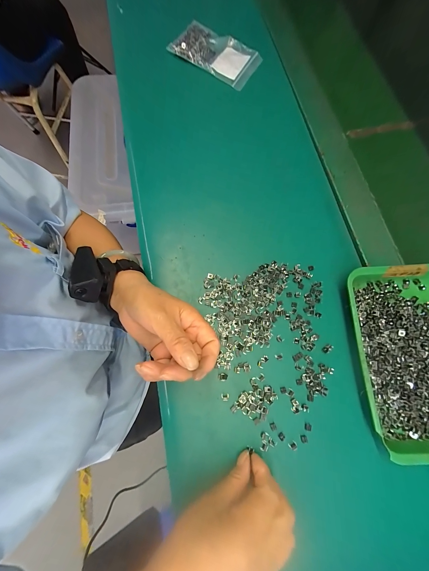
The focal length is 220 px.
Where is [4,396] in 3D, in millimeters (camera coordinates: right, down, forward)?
(-158, 83, 165)

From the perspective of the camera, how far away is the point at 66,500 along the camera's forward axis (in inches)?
30.27

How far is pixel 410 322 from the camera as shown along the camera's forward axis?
10.68 inches

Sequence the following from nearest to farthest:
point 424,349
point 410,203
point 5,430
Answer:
point 5,430, point 424,349, point 410,203

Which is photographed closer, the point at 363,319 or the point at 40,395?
the point at 40,395

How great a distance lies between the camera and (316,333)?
279mm

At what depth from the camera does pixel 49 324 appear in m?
0.20

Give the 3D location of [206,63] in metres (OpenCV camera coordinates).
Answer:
(-0.015, -0.402, 0.397)

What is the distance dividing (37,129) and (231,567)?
185.3cm

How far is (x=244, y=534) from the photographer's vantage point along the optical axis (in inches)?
6.70

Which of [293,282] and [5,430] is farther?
[293,282]

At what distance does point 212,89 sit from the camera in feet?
1.42

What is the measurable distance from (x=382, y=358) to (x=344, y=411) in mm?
78

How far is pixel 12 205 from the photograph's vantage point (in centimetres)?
21.7

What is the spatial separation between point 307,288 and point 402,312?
117 millimetres

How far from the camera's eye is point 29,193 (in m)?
0.23

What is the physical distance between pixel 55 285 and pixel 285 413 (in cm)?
28.5

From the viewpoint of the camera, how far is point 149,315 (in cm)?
21.5

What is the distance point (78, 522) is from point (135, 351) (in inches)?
35.39

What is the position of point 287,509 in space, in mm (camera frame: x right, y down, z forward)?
(65, 199, 196)

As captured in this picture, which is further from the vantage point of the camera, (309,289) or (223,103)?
(223,103)

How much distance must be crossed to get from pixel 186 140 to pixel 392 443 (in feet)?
2.65

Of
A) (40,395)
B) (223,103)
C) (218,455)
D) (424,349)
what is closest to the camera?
(40,395)
